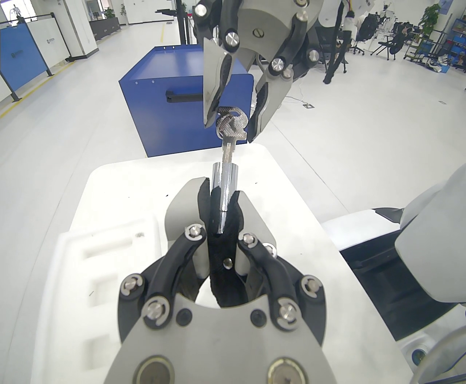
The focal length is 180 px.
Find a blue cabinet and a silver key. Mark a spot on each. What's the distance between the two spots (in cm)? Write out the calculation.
Blue cabinet: at (182, 95), depth ≈ 52.8 cm
Silver key: at (230, 127), depth ≈ 12.7 cm
Gap in the image plane ≈ 29.0 cm
Depth gap = 52.8 - 12.7 = 40.1 cm
Total distance = sqrt(gap in the image plane^2 + depth gap^2) = sqrt(29.0^2 + 40.1^2) = 49.5 cm
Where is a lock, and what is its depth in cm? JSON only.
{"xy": [224, 182], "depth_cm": 12.0}
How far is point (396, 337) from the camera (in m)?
0.448
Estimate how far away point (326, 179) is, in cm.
139.9
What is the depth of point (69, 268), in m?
0.318
